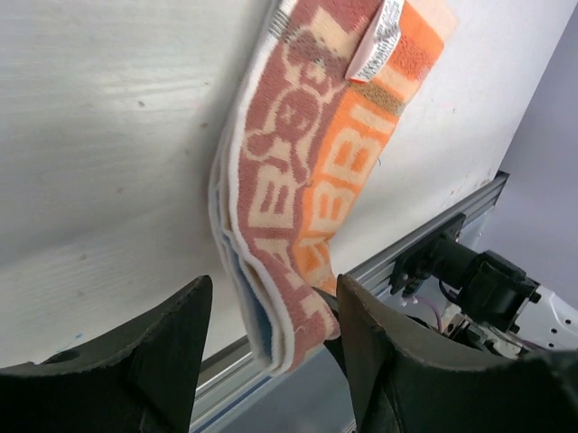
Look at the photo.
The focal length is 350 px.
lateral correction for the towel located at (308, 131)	Right
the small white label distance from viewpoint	19.0cm
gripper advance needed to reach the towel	9.2cm
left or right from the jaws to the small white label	Right
